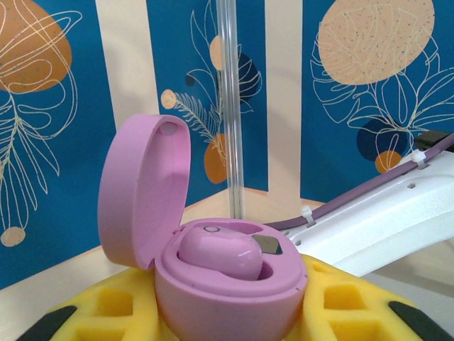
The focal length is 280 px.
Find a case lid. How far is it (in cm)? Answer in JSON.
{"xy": [130, 197], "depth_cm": 7.0}
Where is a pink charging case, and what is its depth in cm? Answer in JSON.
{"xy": [206, 305], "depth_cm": 6.4}
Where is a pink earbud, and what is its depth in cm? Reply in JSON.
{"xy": [230, 252], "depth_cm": 7.3}
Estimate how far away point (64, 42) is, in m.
0.525
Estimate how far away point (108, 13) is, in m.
0.581
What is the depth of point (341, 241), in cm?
20.7
